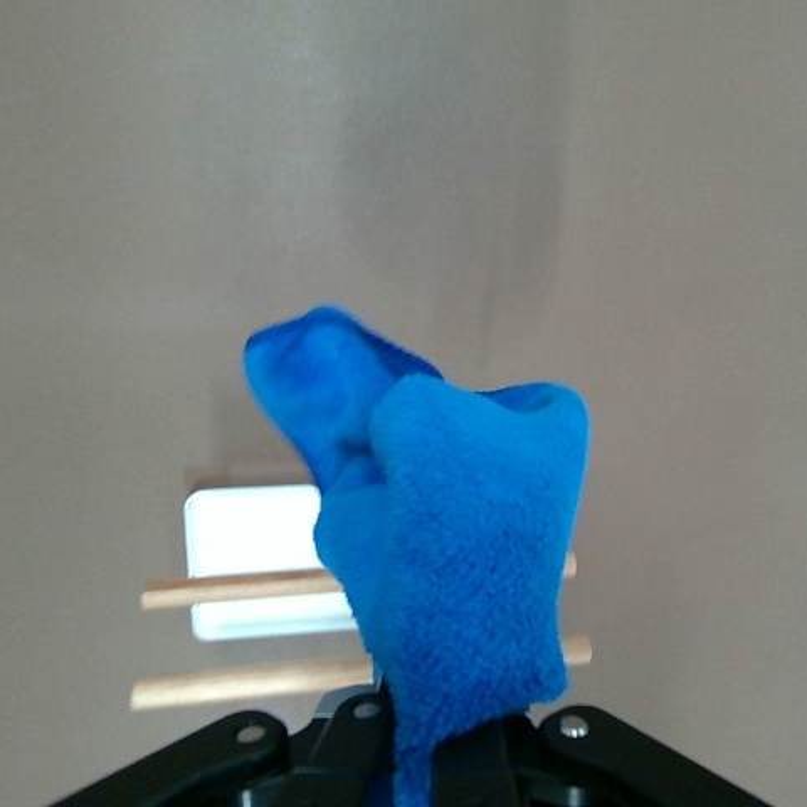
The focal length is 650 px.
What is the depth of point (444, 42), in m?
0.43
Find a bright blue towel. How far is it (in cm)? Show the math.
Location: (448, 486)
Opposite edges: (332, 570), (581, 482)
Span in pixels = sqrt((581 - 332)^2 + (570 - 482)^2) = 264 px
Actual span ≈ 5.6 cm
Depth = focal length * actual span / span in pixels = 650 * 5.6 / 264 = 13.8 cm
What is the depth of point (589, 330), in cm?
47.3
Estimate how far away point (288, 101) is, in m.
0.42
